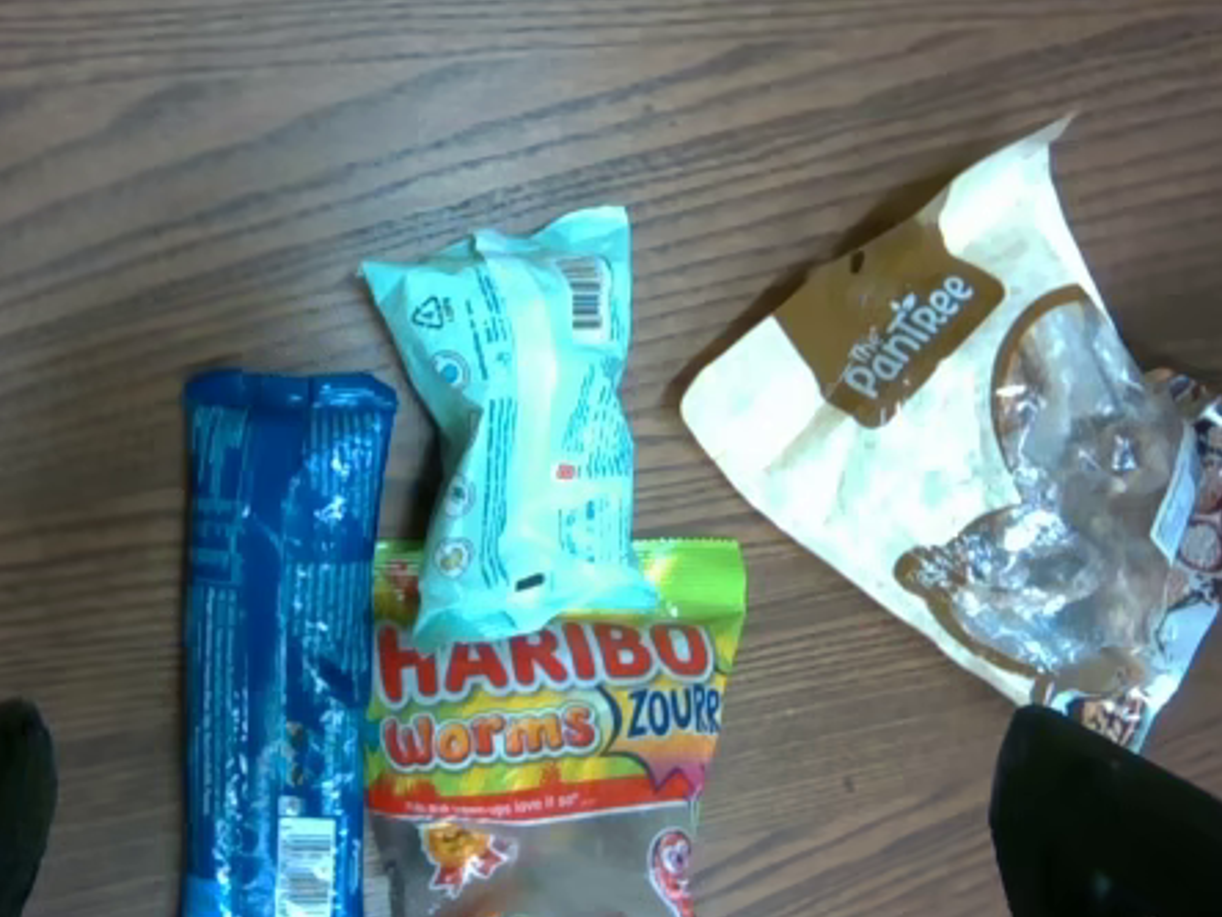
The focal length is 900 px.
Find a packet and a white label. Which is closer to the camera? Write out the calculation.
Packet: at (540, 742), depth ≈ 26.3 cm
White label: at (1182, 488), depth ≈ 32.9 cm
Comparison: 26.3 < 32.9
Closer: packet
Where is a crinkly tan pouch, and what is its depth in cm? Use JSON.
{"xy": [931, 419], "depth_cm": 30.6}
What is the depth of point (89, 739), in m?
0.279
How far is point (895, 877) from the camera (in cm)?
35.3
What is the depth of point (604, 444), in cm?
27.5
